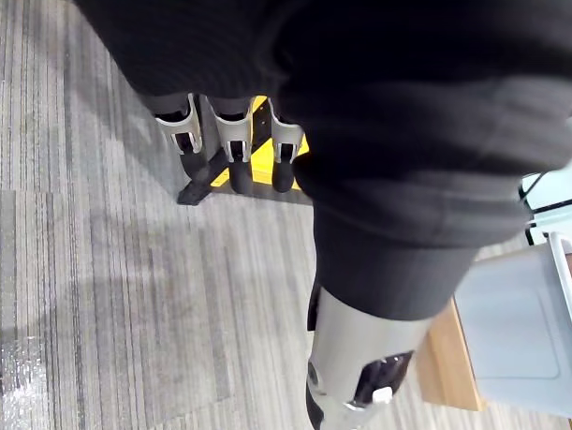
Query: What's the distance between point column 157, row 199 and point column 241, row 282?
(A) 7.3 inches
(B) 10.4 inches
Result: B
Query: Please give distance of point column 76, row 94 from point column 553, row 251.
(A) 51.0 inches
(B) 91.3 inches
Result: A
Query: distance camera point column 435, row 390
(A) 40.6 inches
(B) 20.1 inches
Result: A
